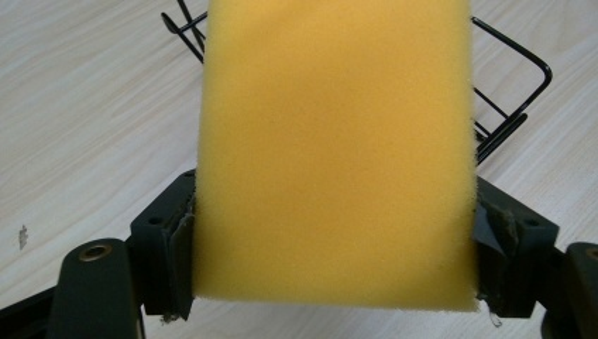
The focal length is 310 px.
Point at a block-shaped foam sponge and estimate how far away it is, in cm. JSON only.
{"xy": [332, 151], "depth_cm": 7.5}
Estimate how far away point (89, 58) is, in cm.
25.5
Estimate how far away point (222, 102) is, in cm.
7.7
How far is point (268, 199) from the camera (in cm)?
7.5
